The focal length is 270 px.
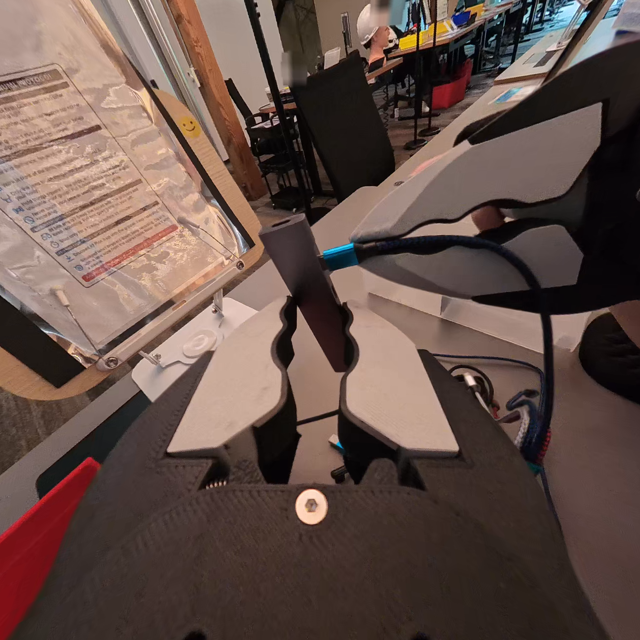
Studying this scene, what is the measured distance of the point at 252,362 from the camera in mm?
89

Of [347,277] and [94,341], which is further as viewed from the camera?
[347,277]

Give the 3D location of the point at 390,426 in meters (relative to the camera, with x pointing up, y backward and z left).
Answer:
(-0.027, -0.068, -0.018)

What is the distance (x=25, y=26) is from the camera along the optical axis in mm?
244

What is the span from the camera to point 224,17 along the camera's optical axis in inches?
151.13

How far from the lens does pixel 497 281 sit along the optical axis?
115 millimetres

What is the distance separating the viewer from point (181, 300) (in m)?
0.34

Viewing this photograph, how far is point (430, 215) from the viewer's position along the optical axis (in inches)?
4.22

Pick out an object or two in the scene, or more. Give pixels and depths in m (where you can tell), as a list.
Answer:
- grey counter [588, 485]: 0.244 m
- dark grey hub [304, 277]: 0.127 m
- clear bin [450, 304]

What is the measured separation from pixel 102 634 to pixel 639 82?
0.19 m

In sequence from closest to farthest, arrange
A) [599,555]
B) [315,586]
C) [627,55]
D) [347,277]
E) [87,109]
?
[315,586], [627,55], [599,555], [87,109], [347,277]

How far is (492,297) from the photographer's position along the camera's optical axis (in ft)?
0.39

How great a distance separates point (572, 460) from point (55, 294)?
0.54 meters

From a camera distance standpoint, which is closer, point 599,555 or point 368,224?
point 368,224

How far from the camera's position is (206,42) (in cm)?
219.4

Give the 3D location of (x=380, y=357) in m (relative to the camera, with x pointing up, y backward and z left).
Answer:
(-0.012, -0.090, -0.020)

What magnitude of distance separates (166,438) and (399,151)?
11.919 feet

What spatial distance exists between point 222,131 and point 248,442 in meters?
3.26
